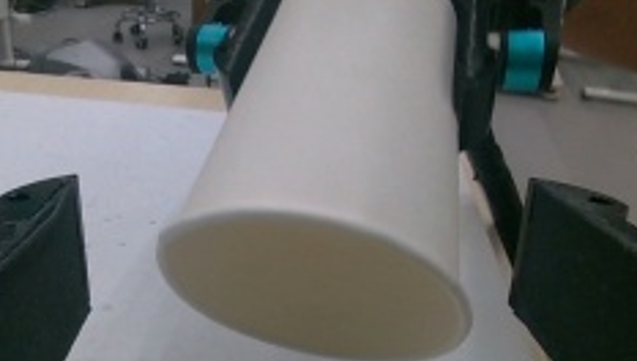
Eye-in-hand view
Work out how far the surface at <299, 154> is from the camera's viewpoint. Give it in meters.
0.114 m.

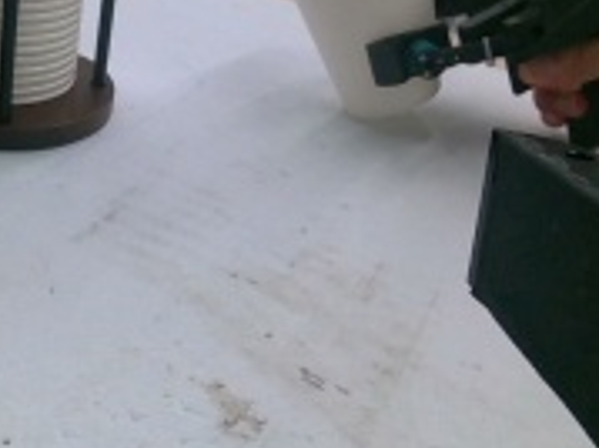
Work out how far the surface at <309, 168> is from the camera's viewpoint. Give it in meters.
0.356 m.

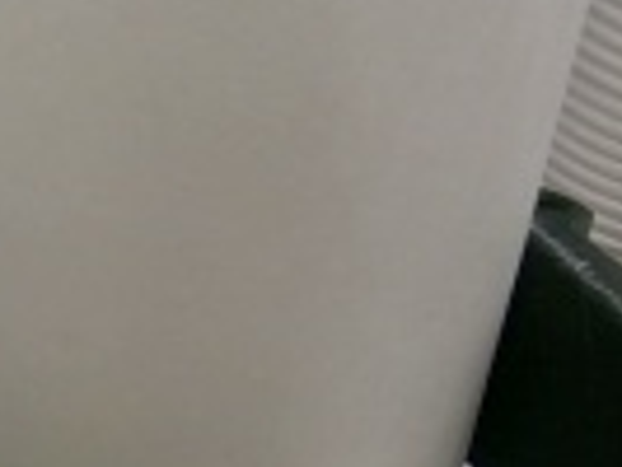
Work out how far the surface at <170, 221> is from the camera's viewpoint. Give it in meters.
0.064 m.

